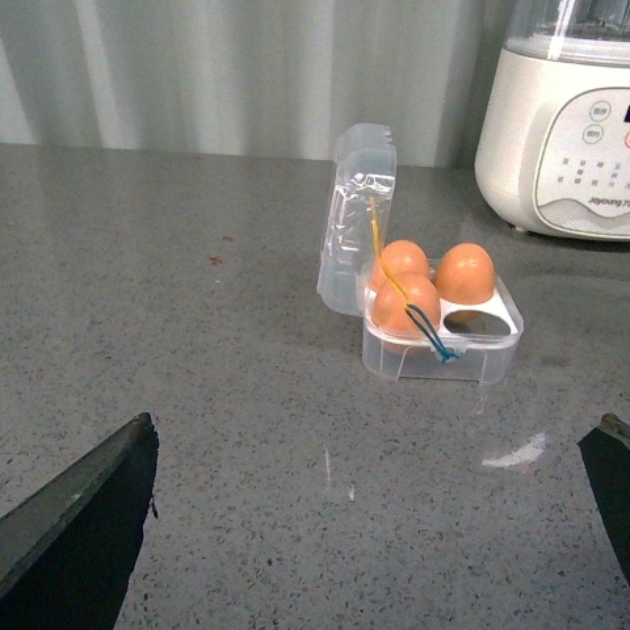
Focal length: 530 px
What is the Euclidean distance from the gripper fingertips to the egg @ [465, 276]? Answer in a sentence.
The egg @ [465, 276] is 26.6 cm away.
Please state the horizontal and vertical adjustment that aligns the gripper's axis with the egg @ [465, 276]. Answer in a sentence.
Move 8.6 cm to the right and 7.8 cm down.
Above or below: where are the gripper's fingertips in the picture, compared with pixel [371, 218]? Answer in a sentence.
In the picture, the gripper's fingertips are below pixel [371, 218].
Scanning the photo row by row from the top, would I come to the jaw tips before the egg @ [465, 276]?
No.
